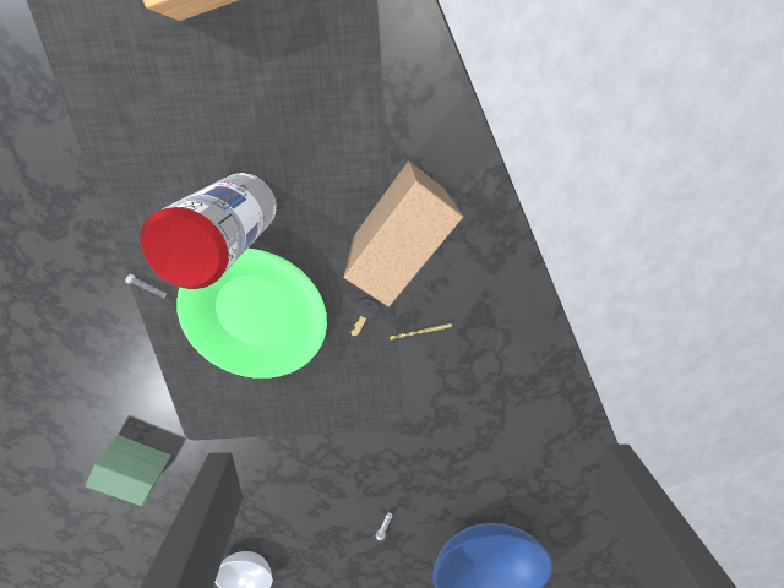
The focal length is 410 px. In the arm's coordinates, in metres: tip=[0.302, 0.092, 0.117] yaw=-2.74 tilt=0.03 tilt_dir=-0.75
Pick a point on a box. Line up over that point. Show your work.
Box: at (401, 234)
Going straight down, the gripper lands at: (398, 240)
Gap right in the picture: about 0.002 m
Gap up in the picture: about 0.005 m
Picture right, in the arm's axes = (cos(yaw), sin(yaw)) = (cos(-2.74), sin(-2.74)) = (-0.920, -0.391)
Picture up, in the arm's axes = (-sin(yaw), cos(yaw)) = (0.391, -0.920)
Move = gap right * picture right + gap up * picture up = 0.002 * (-0.920, -0.391) + 0.005 * (0.391, -0.920) = (0.000, -0.005) m
Target = tip + move = (0.302, 0.092) + (0.000, -0.005) = (0.302, 0.087) m
Distance to move = sqrt(0.000^2 + (-0.005)^2) = 0.005 m
Lined up already (within 0.02 m)? 0.005 < 0.02, so yes
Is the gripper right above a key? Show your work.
Key: at (364, 312)
Going straight down, the gripper lands at: (398, 240)
Gap right in the picture: about -0.031 m
Gap up in the picture: about -0.108 m
Picture right, in the arm's axes = (cos(yaw), sin(yaw)) = (cos(-2.74), sin(-2.74)) = (-0.920, -0.391)
Picture up, in the arm's axes = (-sin(yaw), cos(yaw)) = (0.391, -0.920)
Move = gap right * picture right + gap up * picture up = -0.031 * (-0.920, -0.391) + (-0.108) * (0.391, -0.920) = (-0.014, 0.111) m
Target = tip + move = (0.302, 0.092) + (-0.014, 0.111) = (0.288, 0.203) m
Distance to move = sqrt((-0.014)^2 + 0.111^2) = 0.112 m
Lined up (within 0.02 m)? 0.112 >= 0.02, so no
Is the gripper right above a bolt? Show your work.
Bolt: at (145, 286)
Going straight down, the gripper lands at: (398, 240)
Gap right in the picture: about -0.241 m
Gap up in the picture: about -0.075 m
Picture right, in the arm's axes = (cos(yaw), sin(yaw)) = (cos(-2.74), sin(-2.74)) = (-0.920, -0.391)
Picture up, in the arm's axes = (-sin(yaw), cos(yaw)) = (0.391, -0.920)
Move = gap right * picture right + gap up * picture up = -0.241 * (-0.920, -0.391) + (-0.075) * (0.391, -0.920) = (0.192, 0.163) m
Target = tip + move = (0.302, 0.092) + (0.192, 0.163) = (0.494, 0.255) m
Distance to move = sqrt(0.192^2 + 0.163^2) = 0.252 m
Lined up (within 0.02 m)? 0.252 >= 0.02, so no
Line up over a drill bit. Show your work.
Drill bit: at (423, 331)
Going straight down, the gripper lands at: (398, 240)
Gap right in the picture: about 0.030 m
Gap up in the picture: about -0.130 m
Picture right, in the arm's axes = (cos(yaw), sin(yaw)) = (cos(-2.74), sin(-2.74)) = (-0.920, -0.391)
Picture up, in the arm's axes = (-sin(yaw), cos(yaw)) = (0.391, -0.920)
Move = gap right * picture right + gap up * picture up = 0.030 * (-0.920, -0.391) + (-0.130) * (0.391, -0.920) = (-0.078, 0.108) m
Target = tip + move = (0.302, 0.092) + (-0.078, 0.108) = (0.224, 0.200) m
Distance to move = sqrt((-0.078)^2 + 0.108^2) = 0.133 m
Lined up already (within 0.02 m)? 0.133 >= 0.02, so no
